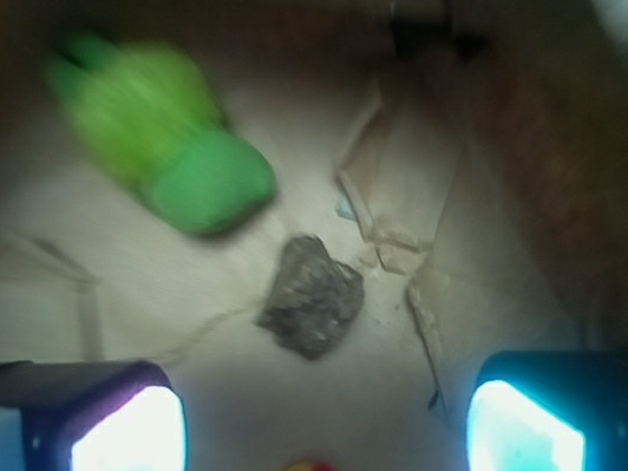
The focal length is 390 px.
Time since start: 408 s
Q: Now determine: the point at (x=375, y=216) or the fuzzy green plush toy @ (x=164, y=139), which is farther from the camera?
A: point at (x=375, y=216)
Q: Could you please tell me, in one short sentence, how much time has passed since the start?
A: It has been 408 seconds since the start.
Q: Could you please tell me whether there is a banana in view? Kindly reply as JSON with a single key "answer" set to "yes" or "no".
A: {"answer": "no"}
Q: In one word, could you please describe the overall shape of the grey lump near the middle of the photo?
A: Irregular
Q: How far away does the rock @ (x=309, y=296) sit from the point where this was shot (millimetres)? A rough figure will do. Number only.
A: 129
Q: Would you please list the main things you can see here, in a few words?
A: Green object, grey lump, torn cardboard, gripper fingers
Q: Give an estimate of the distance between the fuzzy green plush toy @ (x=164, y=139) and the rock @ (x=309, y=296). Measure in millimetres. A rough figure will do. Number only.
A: 65
